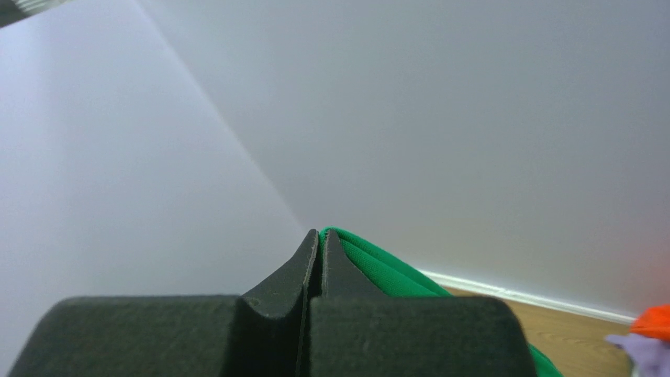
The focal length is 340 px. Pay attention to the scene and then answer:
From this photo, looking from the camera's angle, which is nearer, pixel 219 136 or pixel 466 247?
pixel 466 247

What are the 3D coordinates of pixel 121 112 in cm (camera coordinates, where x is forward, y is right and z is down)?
(78.8, -49.9, -18.2)

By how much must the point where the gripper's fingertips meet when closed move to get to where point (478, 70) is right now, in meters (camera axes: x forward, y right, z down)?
(0.320, 0.203, -0.186)

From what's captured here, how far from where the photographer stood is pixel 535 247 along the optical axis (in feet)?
2.08

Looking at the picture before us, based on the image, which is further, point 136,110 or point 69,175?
point 136,110

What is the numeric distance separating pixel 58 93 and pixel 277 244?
66.0cm

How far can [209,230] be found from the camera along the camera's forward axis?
0.93m

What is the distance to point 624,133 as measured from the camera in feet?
1.39

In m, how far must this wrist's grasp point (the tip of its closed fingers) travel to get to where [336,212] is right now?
0.81

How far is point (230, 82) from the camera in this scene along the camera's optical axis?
32.22 inches

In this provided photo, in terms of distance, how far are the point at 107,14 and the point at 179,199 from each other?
1.480 ft

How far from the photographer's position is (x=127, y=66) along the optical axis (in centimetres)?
79.7

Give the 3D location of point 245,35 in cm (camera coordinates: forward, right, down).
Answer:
(68.1, -18.0, -31.1)

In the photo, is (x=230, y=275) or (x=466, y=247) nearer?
(x=466, y=247)

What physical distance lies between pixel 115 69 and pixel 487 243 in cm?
90.9

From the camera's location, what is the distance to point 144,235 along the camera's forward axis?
821 millimetres

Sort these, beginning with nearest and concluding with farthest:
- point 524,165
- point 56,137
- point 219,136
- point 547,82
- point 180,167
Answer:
point 547,82, point 524,165, point 56,137, point 180,167, point 219,136

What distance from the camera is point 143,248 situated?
81.9cm

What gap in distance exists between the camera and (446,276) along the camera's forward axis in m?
0.86

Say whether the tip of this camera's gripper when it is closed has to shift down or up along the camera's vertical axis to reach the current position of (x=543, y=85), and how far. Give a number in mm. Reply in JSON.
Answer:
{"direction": "up", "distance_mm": 156}

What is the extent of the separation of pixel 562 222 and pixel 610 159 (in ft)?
0.47

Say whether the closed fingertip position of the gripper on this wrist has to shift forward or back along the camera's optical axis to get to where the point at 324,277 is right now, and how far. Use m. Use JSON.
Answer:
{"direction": "back", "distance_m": 0.058}

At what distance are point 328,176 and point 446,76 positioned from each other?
1.376 ft

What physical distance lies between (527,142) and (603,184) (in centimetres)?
11.8

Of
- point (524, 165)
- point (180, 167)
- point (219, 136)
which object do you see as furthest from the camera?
point (219, 136)

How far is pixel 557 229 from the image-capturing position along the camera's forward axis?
1.901 feet

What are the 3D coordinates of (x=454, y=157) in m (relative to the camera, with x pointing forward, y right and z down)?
(0.598, 0.209, -0.057)
